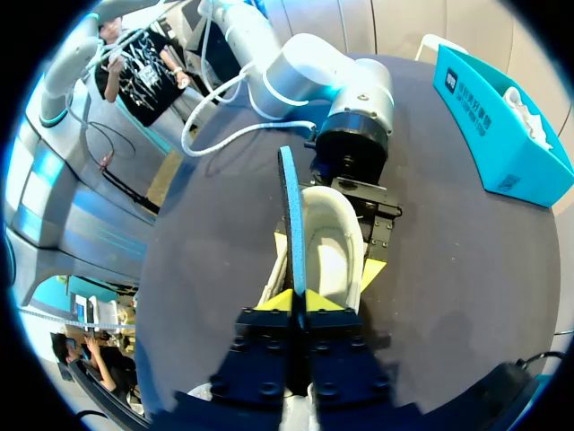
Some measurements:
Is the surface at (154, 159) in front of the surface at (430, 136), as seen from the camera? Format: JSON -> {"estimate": false}
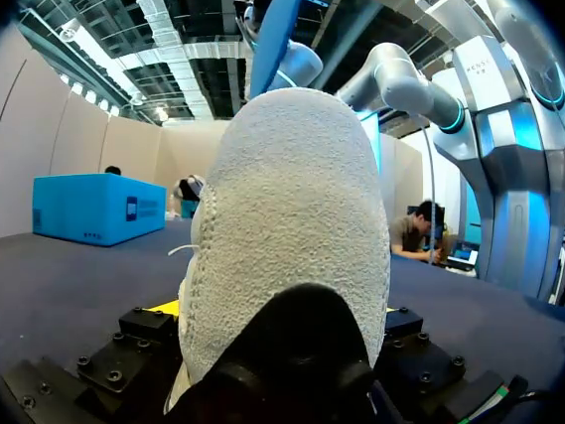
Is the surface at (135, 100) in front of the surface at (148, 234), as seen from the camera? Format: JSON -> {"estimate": false}
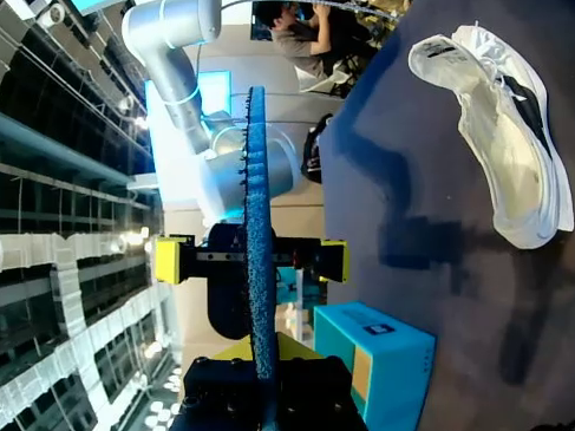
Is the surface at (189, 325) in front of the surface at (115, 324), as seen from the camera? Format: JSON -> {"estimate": true}
